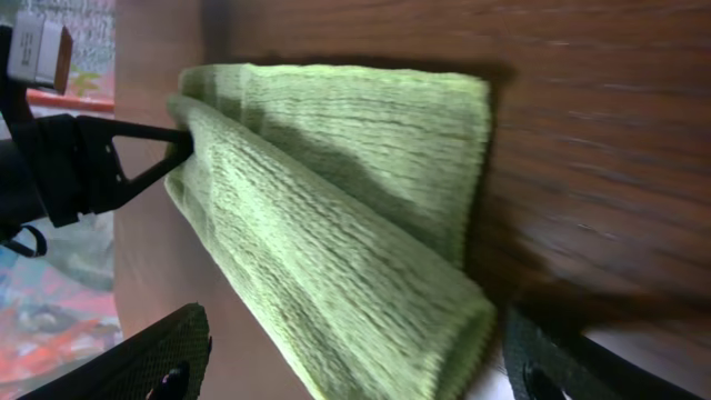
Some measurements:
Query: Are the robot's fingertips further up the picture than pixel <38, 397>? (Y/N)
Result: Y
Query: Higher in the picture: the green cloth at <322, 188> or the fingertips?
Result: the green cloth at <322, 188>
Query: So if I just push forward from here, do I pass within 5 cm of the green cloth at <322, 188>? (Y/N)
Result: Y
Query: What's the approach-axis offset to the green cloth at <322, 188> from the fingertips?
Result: 5.0 cm
